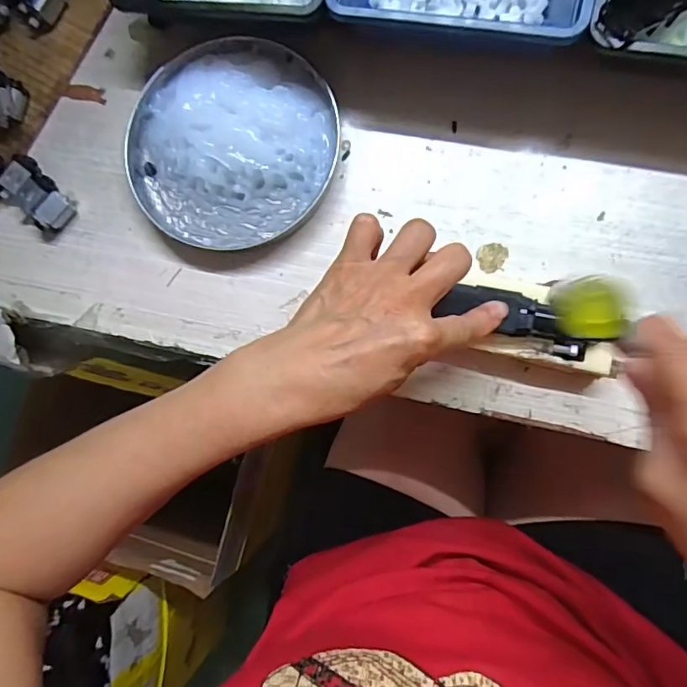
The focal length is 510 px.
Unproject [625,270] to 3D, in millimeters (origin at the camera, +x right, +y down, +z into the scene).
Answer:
(176, -45, 321)

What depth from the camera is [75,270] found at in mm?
372

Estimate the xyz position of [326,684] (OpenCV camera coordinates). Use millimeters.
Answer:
(-7, 143, 215)

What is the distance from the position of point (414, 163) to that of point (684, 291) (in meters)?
0.187

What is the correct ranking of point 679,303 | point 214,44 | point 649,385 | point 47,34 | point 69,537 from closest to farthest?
point 649,385 < point 69,537 < point 679,303 < point 214,44 < point 47,34

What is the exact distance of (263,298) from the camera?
0.352m

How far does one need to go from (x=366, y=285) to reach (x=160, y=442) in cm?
12.7

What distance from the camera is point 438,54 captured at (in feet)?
1.144

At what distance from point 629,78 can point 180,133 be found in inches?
11.95

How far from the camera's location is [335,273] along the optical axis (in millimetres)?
263

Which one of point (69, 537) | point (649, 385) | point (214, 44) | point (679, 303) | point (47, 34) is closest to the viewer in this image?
point (649, 385)

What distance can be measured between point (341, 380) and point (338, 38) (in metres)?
0.255

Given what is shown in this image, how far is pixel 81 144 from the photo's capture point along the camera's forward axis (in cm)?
38.1

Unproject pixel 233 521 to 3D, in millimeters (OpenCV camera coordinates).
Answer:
(-134, 215, 622)

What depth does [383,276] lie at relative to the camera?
25.4 centimetres

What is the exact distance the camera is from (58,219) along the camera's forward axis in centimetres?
36.1

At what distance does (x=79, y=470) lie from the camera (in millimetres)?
256

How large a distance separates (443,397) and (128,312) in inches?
8.87

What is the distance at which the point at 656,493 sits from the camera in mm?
196

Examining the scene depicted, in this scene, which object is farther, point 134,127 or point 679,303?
point 134,127

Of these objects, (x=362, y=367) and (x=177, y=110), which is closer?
(x=362, y=367)

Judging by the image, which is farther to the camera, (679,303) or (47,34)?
(47,34)

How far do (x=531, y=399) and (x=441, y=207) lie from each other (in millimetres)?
137
